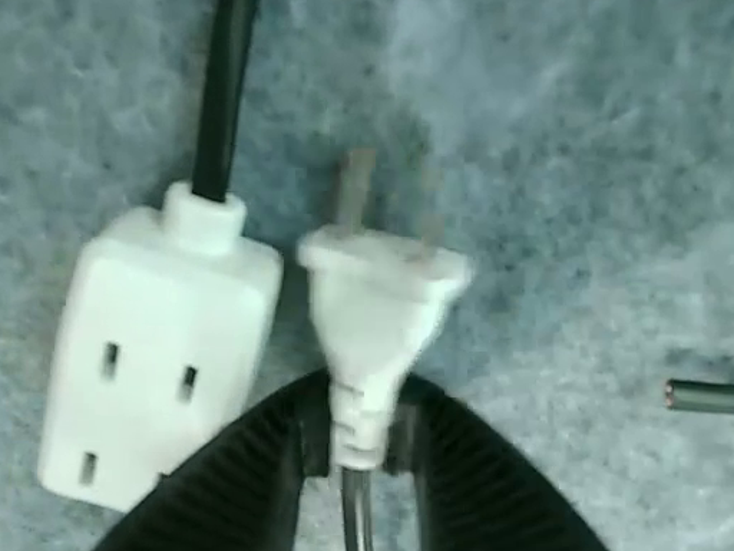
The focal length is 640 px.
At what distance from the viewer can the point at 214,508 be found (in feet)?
0.295

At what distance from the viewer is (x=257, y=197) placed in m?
0.103

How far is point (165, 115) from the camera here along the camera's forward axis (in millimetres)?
98

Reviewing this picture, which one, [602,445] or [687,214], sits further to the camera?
[602,445]

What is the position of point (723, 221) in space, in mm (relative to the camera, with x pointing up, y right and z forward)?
(8, 56, 99)

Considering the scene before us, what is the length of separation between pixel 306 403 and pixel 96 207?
4.6 cm

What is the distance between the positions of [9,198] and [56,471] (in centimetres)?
4.5

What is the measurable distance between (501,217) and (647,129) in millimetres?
25

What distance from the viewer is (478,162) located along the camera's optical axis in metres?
0.098

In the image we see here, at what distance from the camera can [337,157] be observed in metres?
0.099

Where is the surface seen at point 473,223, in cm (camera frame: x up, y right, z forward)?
(0.8, 1.7, 10.3)

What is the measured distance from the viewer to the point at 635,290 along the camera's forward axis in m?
0.106

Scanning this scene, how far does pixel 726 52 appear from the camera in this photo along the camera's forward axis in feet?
0.286

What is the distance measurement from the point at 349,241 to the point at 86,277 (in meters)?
0.039

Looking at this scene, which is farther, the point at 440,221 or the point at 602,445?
the point at 602,445

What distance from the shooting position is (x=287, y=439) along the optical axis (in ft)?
0.332

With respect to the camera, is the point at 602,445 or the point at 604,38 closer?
the point at 604,38
